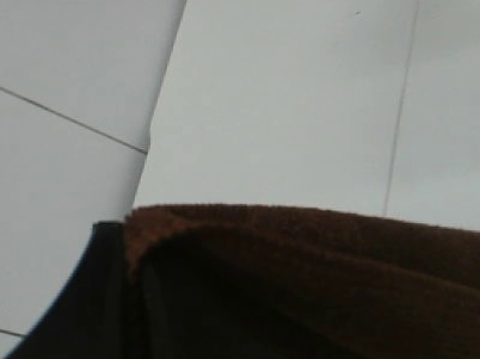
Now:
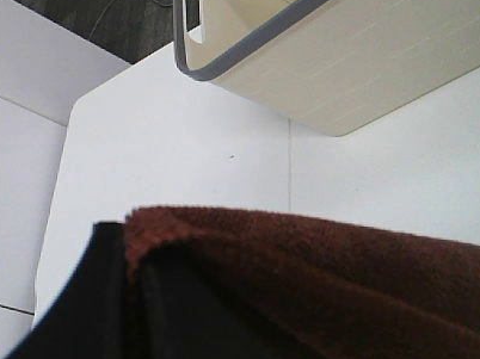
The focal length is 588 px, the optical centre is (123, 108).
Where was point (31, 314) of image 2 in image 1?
[144, 153]
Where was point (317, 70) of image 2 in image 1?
out of view
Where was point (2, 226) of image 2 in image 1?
[127, 71]
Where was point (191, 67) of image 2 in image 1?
out of view
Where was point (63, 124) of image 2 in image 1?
out of view
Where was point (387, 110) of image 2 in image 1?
out of view
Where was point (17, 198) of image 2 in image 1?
[140, 50]
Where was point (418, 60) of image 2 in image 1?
out of view
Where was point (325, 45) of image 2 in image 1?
out of view
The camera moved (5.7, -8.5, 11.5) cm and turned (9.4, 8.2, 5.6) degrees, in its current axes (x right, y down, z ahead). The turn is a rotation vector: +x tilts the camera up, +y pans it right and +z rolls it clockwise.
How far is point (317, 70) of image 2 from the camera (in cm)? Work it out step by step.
In image 1: out of view, so can't triangulate
Estimated depth: about 56.1 cm
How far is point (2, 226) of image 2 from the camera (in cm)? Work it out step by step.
In image 1: (127, 71)
Lens distortion: small
Without the rotation = (127, 71) rotated by (-9.4, -8.2, -5.6) degrees = (43, 172)
Shift in y = 172 - 226 = -54 px
Pixels from centre = 172 - 108 = 64 px
Depth = (focal length * move down - pixels from centre * move ahead) / shift = (588 * (-8.5) - 64 * 11.5) / (-54) = (-4998 - 736) / (-54) = -5734 / (-54) = 106.2 cm
